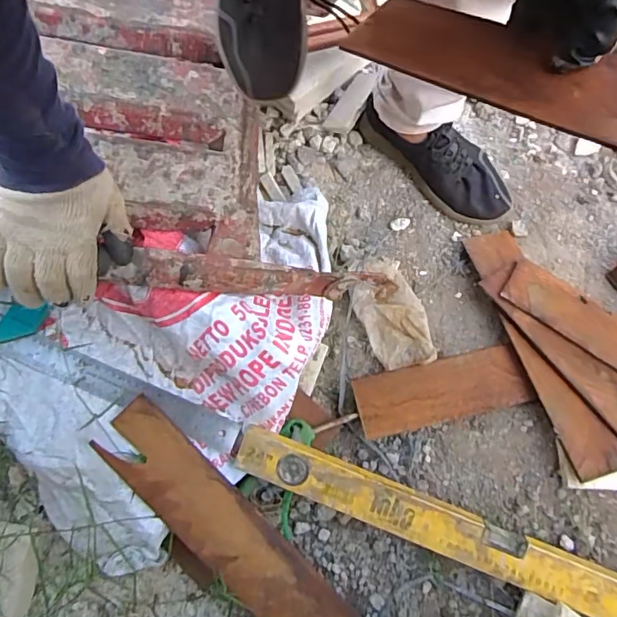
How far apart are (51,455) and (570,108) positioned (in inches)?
24.10

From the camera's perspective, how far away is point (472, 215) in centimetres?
75.7

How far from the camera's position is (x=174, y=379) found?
63.8cm

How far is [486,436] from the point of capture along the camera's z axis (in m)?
0.674

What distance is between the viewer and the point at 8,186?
1.624ft

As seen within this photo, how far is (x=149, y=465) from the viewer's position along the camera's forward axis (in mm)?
599

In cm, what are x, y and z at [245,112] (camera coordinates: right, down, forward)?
(-7.6, -23.8, 62.6)

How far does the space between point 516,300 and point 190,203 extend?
437 mm

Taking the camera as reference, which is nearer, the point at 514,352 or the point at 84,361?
the point at 84,361

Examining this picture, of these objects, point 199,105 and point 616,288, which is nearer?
point 199,105

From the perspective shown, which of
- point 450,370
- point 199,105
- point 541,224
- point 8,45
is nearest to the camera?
point 8,45

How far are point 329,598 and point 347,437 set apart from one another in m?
0.182

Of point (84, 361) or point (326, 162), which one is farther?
point (326, 162)

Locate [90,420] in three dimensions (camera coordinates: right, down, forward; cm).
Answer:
(-24.6, 12.6, 59.9)

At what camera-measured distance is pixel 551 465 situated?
0.652 metres

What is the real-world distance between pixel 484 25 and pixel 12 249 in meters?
0.463

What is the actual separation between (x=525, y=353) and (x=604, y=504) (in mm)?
194

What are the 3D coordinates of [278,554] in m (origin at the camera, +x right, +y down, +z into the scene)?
(-0.034, 0.279, 0.613)

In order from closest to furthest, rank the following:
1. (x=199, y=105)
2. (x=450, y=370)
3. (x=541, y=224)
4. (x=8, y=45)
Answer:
(x=8, y=45), (x=199, y=105), (x=450, y=370), (x=541, y=224)

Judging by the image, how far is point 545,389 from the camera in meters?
0.657

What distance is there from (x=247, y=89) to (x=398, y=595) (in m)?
0.603

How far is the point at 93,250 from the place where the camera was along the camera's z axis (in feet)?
1.698

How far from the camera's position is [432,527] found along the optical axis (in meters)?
0.599
